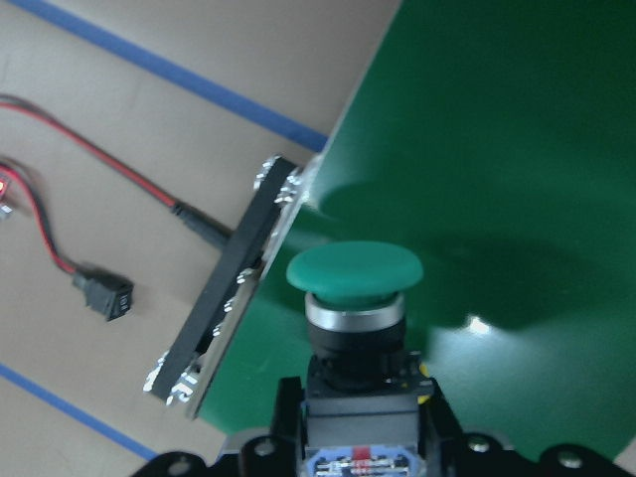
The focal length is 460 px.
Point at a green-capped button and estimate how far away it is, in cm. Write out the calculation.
Pixel: (348, 273)
Edge pixels: (287, 274), (422, 274)
Apparent size = 422 − 287 = 135 px
Actual size ≈ 4.2 cm
Distance = focal length × actual size / apparent size = 460 × 4.2 / 135 = 14.3 cm
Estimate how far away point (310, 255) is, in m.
0.151
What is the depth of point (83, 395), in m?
0.318
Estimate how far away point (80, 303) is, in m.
0.300
